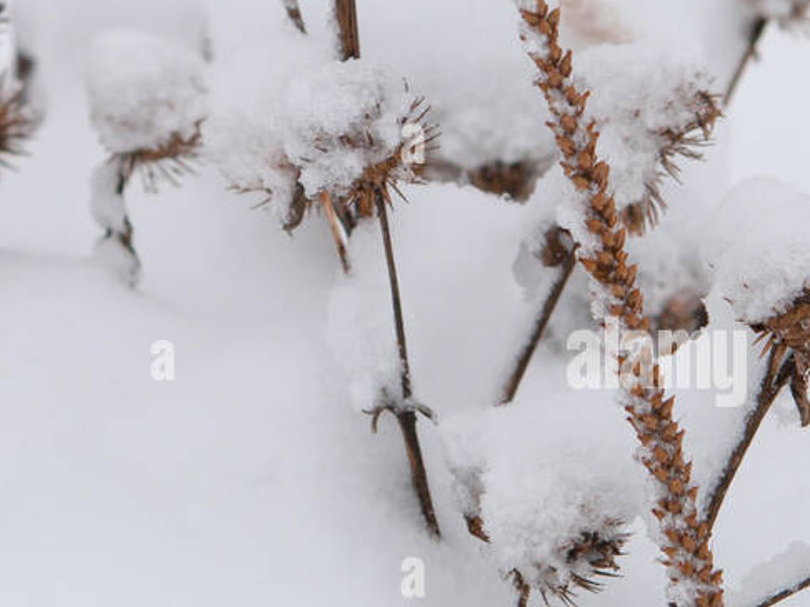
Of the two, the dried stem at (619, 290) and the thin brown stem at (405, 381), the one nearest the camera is the dried stem.
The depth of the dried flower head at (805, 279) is 0.430 m.
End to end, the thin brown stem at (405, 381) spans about 0.065 m.
